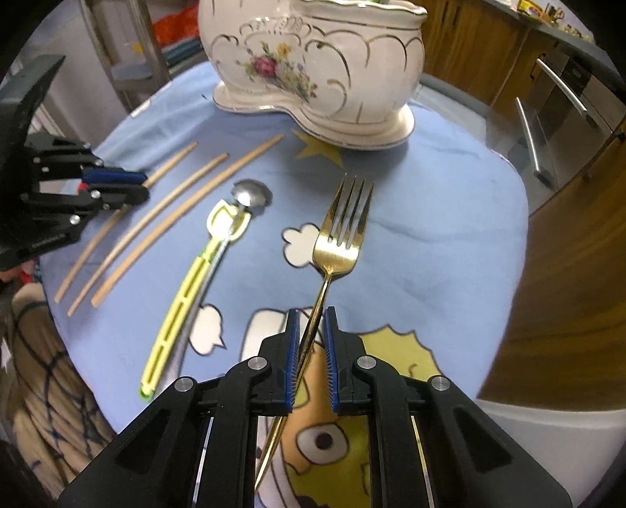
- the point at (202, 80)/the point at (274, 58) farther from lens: the point at (202, 80)
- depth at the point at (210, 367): 11.6 cm
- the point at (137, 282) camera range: 13.1 cm
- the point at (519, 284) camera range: 13.4 cm
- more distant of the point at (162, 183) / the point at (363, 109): the point at (162, 183)
